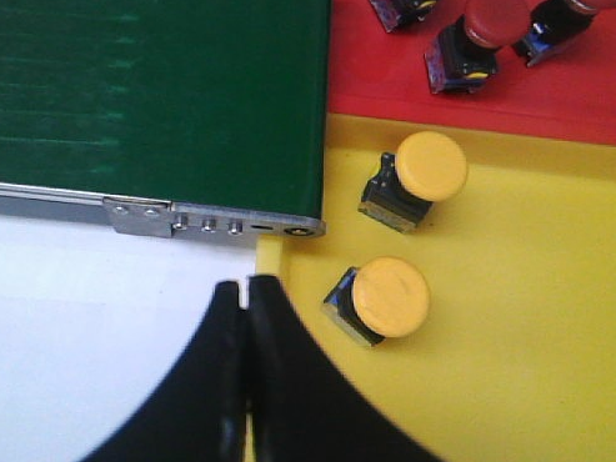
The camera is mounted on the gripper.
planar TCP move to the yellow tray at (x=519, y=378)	16 centimetres to the right, then 17 centimetres down
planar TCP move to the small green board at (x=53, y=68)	10 centimetres to the left, then 0 centimetres up
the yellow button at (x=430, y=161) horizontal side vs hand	Right
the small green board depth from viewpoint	32 centimetres
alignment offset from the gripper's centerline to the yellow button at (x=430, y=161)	9 centimetres to the right, then 4 centimetres down
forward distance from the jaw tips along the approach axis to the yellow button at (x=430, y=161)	20 centimetres
